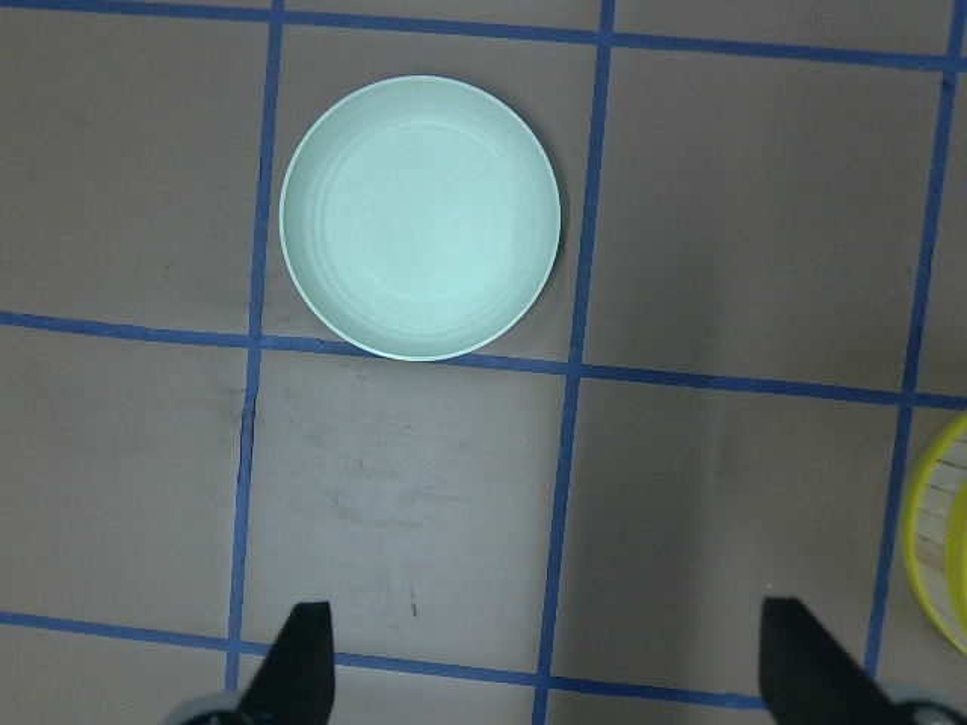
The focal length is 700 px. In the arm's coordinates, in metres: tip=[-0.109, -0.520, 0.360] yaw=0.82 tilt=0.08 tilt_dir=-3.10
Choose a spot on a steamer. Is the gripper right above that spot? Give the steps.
Steamer: at (940, 535)
Where the gripper would land: (533, 417)
Gap right in the image ≈ 0.272 m
Gap up in the image ≈ -0.075 m
Image right, in the arm's axes = (cos(yaw), sin(yaw)) = (cos(0.82), sin(0.82)) = (0.682, 0.731)
Image up, in the arm's axes = (-sin(yaw), cos(yaw)) = (-0.731, 0.682)
Move = gap right · image right + gap up · image up = 0.272 · (0.682, 0.731) + (-0.075) · (-0.731, 0.682) = (0.240, 0.148) m
Target = tip + move = (-0.109, -0.520) + (0.240, 0.148) = (0.131, -0.372) m
Distance to move = √(0.240² + 0.148²) = 0.282 m
Lined up (within 0.02 m)? 0.282 ≥ 0.02, so no
